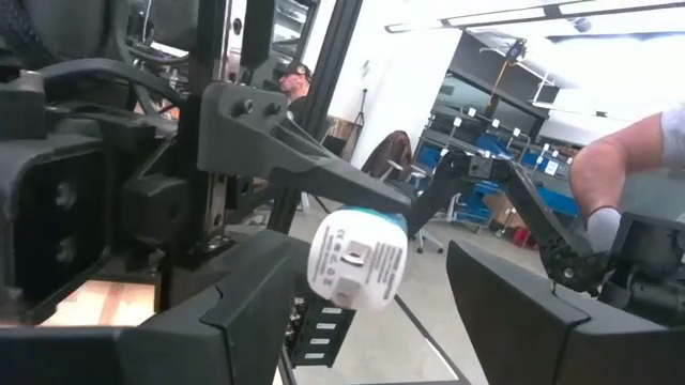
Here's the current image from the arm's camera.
side shift to align with the blue-and-white plug adapter seen at (x=358, y=251) (mm):
left: 6
the blue-and-white plug adapter seen at (x=358, y=251) offset from fingertips along pointing direction (mm):
7
